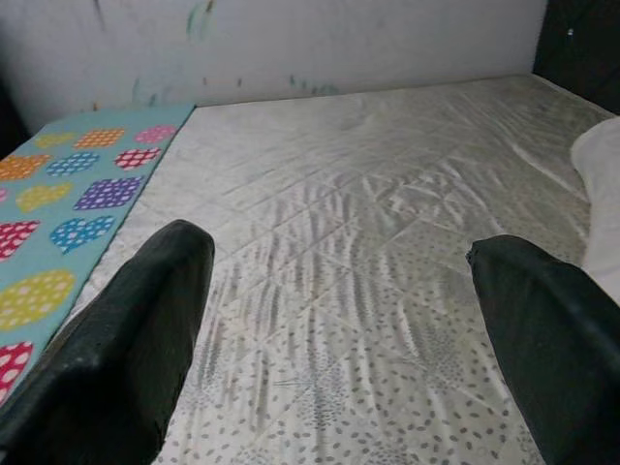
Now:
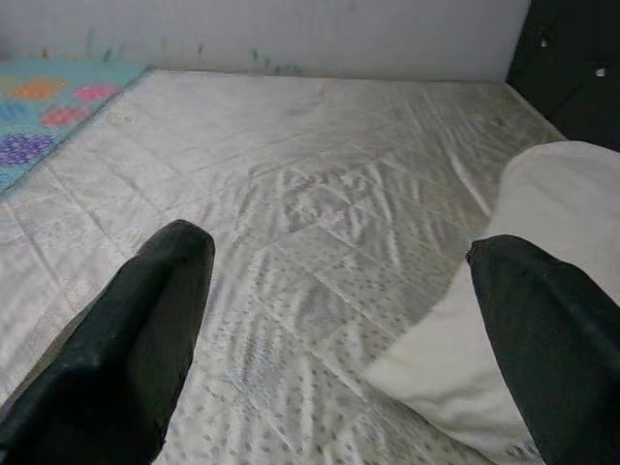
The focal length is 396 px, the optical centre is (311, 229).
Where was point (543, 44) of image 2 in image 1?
[570, 32]
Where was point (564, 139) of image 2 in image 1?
[614, 115]
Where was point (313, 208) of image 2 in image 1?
[409, 206]
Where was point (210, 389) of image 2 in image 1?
[397, 372]
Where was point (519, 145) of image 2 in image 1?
[571, 127]
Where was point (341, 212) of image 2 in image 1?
[437, 206]
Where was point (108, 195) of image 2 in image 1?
[213, 221]
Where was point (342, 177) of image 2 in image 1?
[421, 177]
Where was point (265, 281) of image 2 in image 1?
[399, 274]
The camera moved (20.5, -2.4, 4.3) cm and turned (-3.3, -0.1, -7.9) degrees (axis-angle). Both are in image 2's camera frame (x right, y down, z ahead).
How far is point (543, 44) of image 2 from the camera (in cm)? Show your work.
Same point in image 1: (570, 32)
Lens distortion: small
Without the rotation = (570, 32) rotated by (3.3, 0.1, 7.9) degrees = (605, 42)
Shift in x = 605 - 543 = 62 px
Pixels from centre = 605 - 311 = 294 px
Depth = (focal length × move right - pixels from centre × move ahead) / shift = (396 × 20.5 - 294 × 4.3) / 62 = (8118 - 1264.2) / 62 = 6853.8 / 62 = 110.5 cm
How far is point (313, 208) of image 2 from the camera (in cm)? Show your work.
Same point in image 1: (409, 206)
Lens distortion: small
Without the rotation = (409, 206) rotated by (3.3, 0.1, 7.9) degrees = (414, 197)
Shift in x = 414 - 313 = 101 px
Pixels from centre = 414 - 311 = 103 px
Depth = (focal length × move right - pixels from centre × move ahead) / shift = (396 × 20.5 - 103 × 4.3) / 101 = (8118 - 442.9) / 101 = 7675.1 / 101 = 76.0 cm
